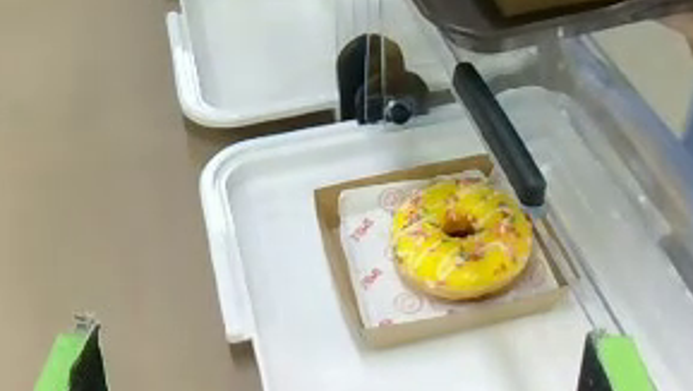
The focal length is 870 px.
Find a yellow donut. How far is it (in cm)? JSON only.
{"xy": [459, 236], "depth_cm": 56.4}
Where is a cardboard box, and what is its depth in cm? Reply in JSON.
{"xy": [428, 320], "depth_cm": 52.3}
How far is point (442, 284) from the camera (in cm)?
53.4
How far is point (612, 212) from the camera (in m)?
0.594
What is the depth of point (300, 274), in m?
0.575
